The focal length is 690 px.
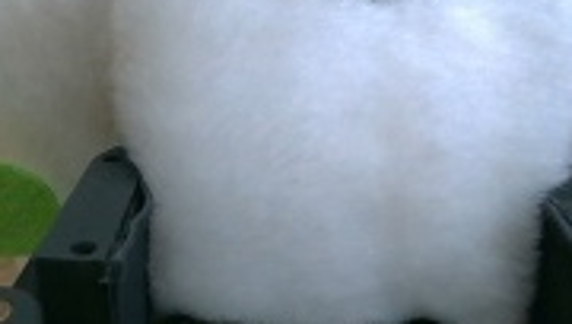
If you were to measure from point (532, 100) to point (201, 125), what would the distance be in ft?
0.131

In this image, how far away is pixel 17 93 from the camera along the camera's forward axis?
0.365ft

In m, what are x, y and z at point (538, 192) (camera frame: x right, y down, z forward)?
(0.031, 0.004, 0.086)

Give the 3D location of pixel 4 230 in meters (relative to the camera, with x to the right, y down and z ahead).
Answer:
(-0.053, 0.013, 0.128)

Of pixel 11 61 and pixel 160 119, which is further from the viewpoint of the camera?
pixel 11 61

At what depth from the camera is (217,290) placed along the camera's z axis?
3.41 inches

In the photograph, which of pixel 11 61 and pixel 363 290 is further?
pixel 11 61

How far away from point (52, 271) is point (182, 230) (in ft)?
0.064

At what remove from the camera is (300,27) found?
3.24 inches

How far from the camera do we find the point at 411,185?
0.082 meters

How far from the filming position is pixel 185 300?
8.8cm

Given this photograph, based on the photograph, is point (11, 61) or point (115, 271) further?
point (11, 61)

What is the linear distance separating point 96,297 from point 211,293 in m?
0.019

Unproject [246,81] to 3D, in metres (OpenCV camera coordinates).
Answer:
(-0.005, -0.009, 0.082)

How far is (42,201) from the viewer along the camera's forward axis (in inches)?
4.74

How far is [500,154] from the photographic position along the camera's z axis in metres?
0.083

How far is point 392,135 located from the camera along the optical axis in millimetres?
82

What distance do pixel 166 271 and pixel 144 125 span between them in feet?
0.062

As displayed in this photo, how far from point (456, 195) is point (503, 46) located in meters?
0.019

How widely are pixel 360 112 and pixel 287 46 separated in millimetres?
12

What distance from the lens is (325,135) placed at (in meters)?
0.081
